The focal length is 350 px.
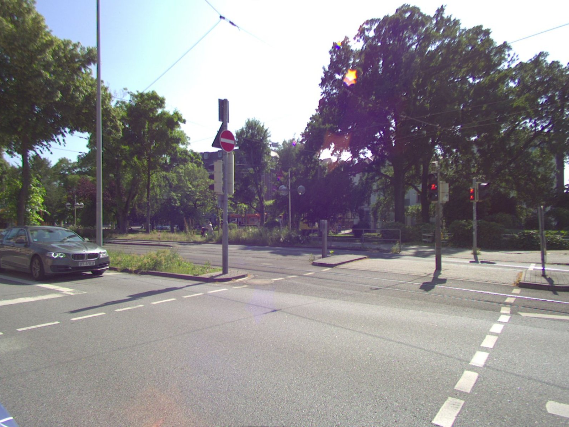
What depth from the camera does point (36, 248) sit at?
29.7 feet

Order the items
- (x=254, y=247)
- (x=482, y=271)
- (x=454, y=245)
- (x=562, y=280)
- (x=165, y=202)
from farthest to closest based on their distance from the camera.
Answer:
(x=165, y=202), (x=254, y=247), (x=454, y=245), (x=482, y=271), (x=562, y=280)

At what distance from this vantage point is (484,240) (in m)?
18.4

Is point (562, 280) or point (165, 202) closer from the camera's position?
point (562, 280)

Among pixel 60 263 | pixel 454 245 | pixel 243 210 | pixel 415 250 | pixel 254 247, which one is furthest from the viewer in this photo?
pixel 243 210

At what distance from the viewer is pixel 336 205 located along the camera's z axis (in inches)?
1153

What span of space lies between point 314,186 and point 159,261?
20165 mm

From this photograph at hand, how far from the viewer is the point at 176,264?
1099 cm

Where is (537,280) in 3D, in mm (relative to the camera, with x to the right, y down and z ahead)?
(5573, 1441, 8316)

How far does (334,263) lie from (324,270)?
992 millimetres

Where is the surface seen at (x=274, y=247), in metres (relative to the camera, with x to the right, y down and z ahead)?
(-0.64, 2.01, 22.04)

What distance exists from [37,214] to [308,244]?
15.5 meters

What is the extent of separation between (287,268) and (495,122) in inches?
820

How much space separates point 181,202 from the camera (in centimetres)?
6500

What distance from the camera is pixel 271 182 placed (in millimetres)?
53987

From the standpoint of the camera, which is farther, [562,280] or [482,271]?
[482,271]

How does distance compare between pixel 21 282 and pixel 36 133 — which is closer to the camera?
pixel 21 282

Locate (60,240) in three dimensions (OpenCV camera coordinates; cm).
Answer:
(-711, 82, 1079)

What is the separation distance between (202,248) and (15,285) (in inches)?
525

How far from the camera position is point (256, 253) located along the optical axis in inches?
679

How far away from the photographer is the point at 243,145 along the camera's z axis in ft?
181

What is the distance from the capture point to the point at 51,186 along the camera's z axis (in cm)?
5193

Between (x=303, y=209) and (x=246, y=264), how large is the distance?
1709 cm
